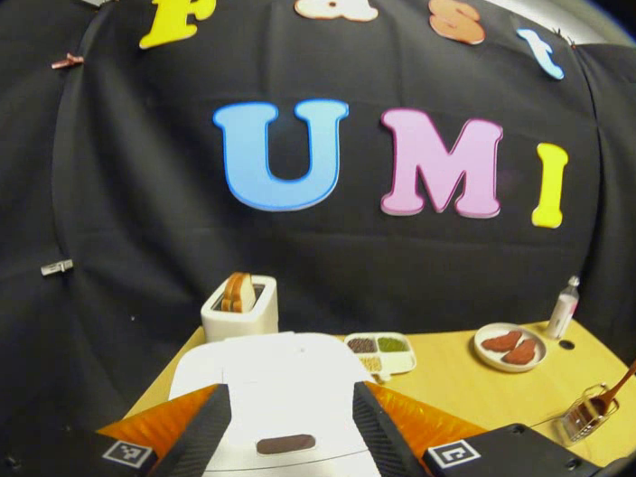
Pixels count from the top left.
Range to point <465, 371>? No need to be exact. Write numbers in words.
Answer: fifty-two centimetres
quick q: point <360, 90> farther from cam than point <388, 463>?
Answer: yes
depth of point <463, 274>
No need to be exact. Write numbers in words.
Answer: seventy-three centimetres
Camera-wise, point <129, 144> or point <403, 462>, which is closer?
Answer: point <403, 462>
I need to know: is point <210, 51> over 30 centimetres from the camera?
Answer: yes
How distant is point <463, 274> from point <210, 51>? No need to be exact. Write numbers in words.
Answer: ninety-nine centimetres
